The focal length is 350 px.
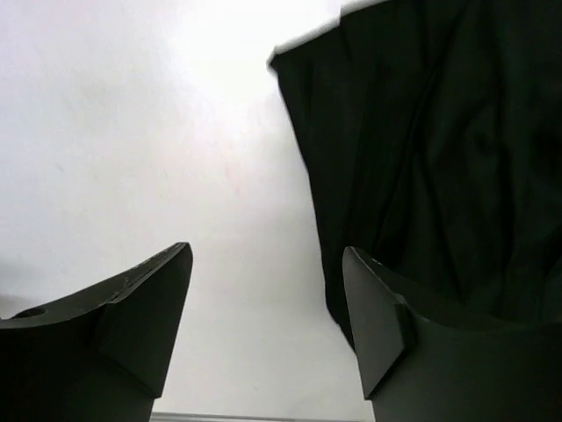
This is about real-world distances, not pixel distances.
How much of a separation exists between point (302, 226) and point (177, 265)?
241mm

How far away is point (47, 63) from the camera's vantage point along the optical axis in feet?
1.114

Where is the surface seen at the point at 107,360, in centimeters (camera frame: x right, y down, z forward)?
(-3.9, 3.2, 7.6)

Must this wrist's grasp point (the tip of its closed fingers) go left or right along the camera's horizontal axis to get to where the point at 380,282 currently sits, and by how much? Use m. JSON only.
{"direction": "right", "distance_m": 0.035}

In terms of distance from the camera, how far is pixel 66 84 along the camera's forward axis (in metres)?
0.344

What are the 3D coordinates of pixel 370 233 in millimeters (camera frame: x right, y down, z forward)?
(86, 17, 334)

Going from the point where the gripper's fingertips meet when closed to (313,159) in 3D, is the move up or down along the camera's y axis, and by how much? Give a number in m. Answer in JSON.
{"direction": "up", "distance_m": 0.070}

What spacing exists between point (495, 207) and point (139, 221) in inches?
14.32

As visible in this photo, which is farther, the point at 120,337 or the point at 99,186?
the point at 99,186

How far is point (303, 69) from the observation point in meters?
0.316

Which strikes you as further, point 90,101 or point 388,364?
point 90,101

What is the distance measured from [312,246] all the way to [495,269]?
0.603 ft

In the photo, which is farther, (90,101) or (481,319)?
(90,101)

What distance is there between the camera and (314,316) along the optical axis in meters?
0.381

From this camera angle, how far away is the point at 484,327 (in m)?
0.064

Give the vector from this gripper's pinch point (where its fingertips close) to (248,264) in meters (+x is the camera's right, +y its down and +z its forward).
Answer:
(-0.030, 0.036, 0.225)

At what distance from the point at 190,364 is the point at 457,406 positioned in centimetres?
39.7

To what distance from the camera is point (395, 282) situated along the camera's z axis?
101mm

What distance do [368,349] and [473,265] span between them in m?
0.282

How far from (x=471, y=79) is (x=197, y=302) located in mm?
356

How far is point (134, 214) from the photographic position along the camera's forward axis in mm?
371

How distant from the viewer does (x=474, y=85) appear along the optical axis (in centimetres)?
30.9

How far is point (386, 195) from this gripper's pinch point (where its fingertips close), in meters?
0.207

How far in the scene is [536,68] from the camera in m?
0.306

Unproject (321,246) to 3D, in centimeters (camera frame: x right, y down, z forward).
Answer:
(4.1, 3.1, 35.0)
